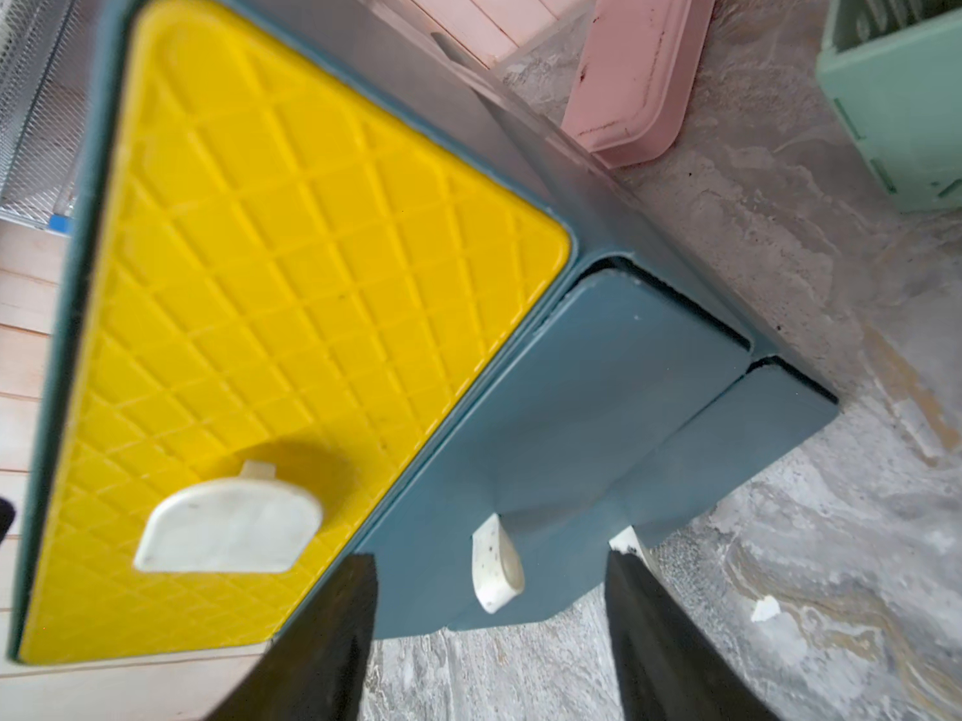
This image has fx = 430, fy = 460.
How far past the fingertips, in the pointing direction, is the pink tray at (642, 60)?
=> 0.250 meters
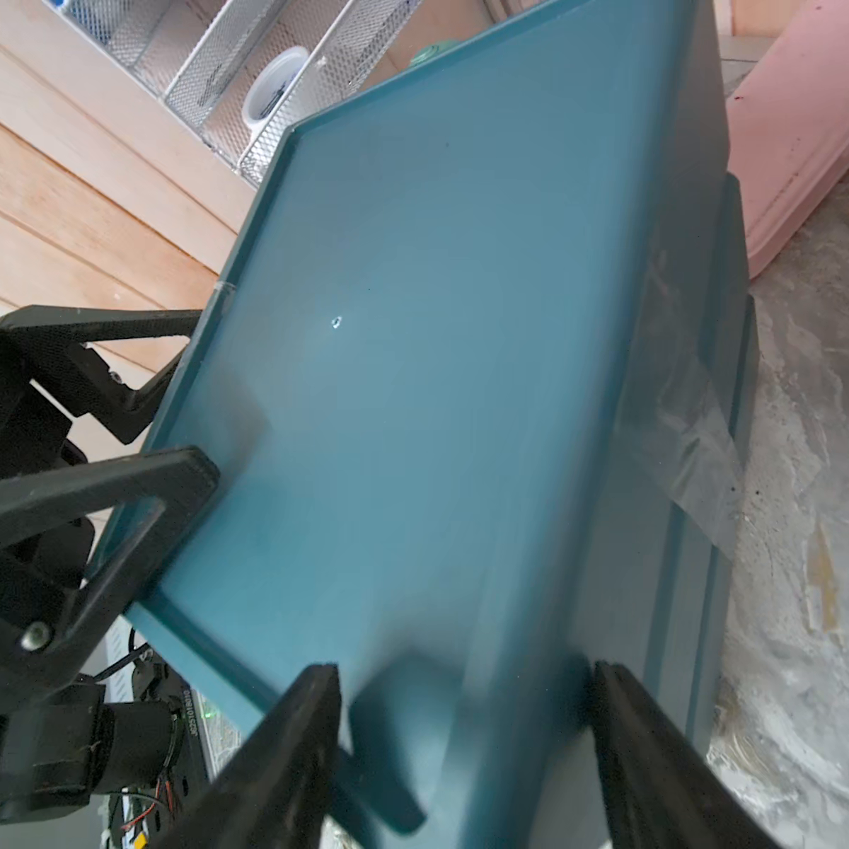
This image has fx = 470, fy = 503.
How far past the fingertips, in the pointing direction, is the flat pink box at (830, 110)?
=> 0.281 meters
